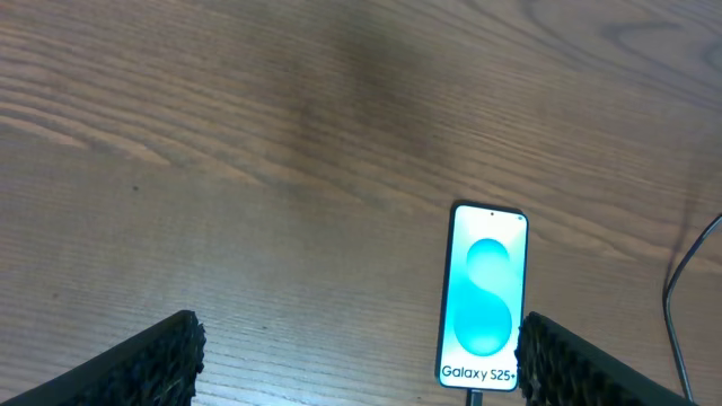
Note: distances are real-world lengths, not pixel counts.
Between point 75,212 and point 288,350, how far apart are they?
191 mm

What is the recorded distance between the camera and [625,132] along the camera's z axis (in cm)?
39.0

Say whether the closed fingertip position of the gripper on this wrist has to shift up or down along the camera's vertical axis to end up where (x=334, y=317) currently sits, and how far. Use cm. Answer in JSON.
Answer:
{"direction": "down", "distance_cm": 6.0}

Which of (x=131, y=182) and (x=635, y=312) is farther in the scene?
(x=635, y=312)

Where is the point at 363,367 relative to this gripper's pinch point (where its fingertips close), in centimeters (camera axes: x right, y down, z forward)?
(0.1, 10.0, 20.5)

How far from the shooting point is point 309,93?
32.1cm

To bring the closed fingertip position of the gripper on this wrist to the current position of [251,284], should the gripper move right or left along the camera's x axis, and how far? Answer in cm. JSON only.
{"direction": "left", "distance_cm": 8.8}

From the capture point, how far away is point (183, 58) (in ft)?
0.991

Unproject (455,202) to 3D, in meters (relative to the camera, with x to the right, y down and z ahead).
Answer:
(0.084, -0.001, 0.337)

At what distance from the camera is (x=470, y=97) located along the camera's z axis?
0.355m

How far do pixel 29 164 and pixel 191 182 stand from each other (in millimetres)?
113

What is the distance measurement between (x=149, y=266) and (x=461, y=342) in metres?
0.259

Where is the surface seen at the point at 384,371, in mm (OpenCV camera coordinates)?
(17, 139, 303)

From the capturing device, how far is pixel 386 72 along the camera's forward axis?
0.340 m

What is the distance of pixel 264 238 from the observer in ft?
0.974

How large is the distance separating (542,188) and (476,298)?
129mm

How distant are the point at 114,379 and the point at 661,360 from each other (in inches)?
18.45

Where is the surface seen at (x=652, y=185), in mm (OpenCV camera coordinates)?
(309, -19, 388)

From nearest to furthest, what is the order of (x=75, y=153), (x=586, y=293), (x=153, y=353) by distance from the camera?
(x=153, y=353) → (x=75, y=153) → (x=586, y=293)

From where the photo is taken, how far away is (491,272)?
0.325 m

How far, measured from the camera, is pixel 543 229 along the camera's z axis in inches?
13.88

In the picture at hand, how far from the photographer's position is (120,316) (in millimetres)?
267

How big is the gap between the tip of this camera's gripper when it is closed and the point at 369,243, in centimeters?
21.9

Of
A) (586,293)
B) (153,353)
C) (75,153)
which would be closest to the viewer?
(153,353)

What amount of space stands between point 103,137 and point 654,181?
526 millimetres

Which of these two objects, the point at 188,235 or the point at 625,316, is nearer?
the point at 188,235
